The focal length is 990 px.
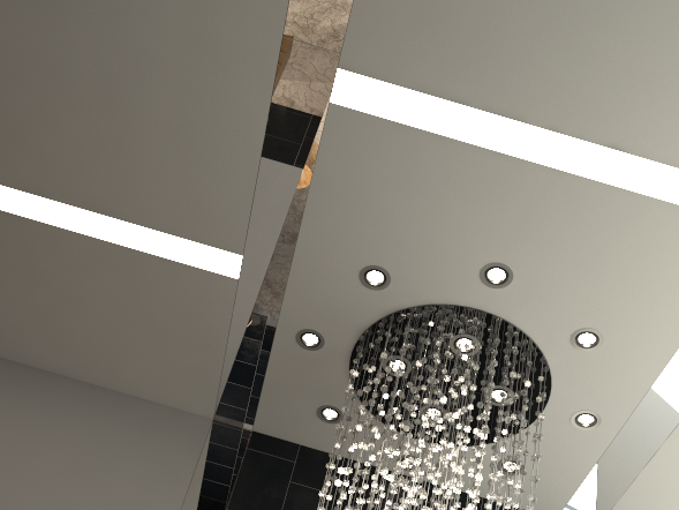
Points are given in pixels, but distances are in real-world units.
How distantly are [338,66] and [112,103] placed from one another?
129 cm

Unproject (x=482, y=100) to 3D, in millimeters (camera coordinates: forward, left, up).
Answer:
(5186, -703, 739)

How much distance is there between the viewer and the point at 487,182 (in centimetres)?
548

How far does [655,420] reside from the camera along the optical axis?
634 centimetres

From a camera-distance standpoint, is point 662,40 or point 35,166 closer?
point 662,40

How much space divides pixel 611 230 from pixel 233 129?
2102mm

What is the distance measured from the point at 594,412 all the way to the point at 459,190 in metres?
1.88

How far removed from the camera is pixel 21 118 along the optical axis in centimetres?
579

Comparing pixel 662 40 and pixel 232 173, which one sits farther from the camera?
pixel 232 173

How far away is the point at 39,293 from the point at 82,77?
69.1 inches

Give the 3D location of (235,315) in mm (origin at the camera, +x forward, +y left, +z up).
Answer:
(6453, 671, -391)

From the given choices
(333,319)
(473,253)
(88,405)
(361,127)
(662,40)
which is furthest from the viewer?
(88,405)

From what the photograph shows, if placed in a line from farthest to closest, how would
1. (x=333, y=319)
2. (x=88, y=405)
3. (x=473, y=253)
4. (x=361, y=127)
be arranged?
(x=88, y=405)
(x=333, y=319)
(x=473, y=253)
(x=361, y=127)

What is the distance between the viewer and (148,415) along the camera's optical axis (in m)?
7.07

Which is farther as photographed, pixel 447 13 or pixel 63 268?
pixel 63 268

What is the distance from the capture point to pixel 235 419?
23.4 ft

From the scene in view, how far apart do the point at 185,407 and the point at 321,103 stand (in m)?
2.78

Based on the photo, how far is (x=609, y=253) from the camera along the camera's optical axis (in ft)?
18.4

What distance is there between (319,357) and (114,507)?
171 centimetres

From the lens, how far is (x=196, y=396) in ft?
23.1

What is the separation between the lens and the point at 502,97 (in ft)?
16.9

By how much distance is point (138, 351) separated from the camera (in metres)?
6.85

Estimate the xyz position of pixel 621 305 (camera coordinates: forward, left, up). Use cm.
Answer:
(581, -162, -30)
